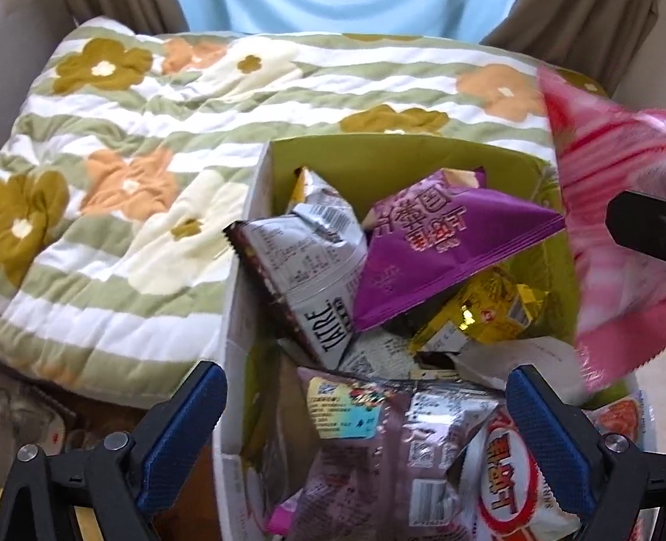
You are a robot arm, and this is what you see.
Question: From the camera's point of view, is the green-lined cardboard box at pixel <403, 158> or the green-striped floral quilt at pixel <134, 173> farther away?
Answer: green-striped floral quilt

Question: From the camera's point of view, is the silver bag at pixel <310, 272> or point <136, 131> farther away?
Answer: point <136, 131>

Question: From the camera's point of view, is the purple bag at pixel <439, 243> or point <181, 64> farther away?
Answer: point <181, 64>

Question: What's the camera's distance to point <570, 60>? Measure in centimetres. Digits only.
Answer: 94.7

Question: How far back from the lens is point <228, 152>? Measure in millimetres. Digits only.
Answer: 637

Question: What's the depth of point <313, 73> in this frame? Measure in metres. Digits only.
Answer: 0.784

